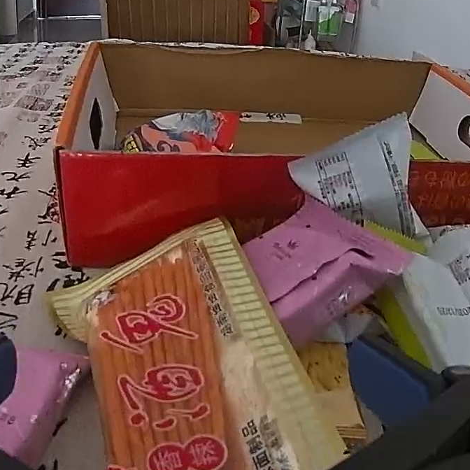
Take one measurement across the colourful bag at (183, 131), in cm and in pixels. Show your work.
True size ≈ 8.0 cm
Edge pixels: (125, 133), (237, 131)
Size in the image = √((237 - 125)² + (133 - 131)²) = 112 px
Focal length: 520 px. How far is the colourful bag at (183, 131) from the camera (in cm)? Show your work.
Depth = focal length × true size / size in the image = 520 × 8.0 / 112 = 37.1 cm
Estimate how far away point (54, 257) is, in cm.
28.3
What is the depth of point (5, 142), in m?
0.409
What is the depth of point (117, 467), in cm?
15.1
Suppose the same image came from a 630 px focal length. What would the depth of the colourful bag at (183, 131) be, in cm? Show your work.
Depth = focal length × true size / size in the image = 630 × 8.0 / 112 = 45.0 cm
